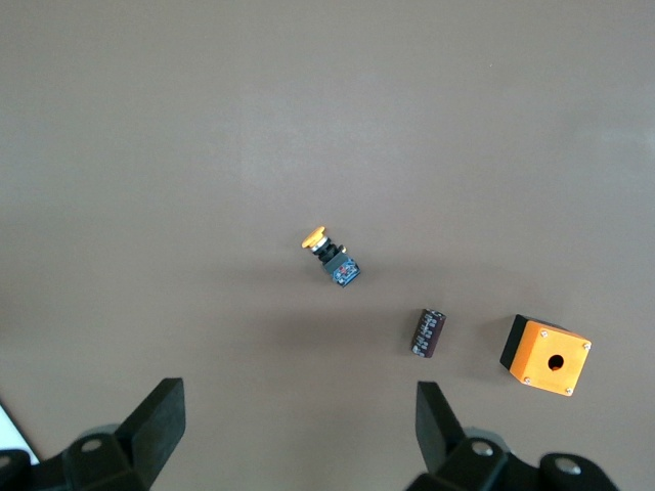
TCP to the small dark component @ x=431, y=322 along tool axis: 35.8 centimeters
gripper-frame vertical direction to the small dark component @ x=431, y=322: Down
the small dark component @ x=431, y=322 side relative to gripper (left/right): Right
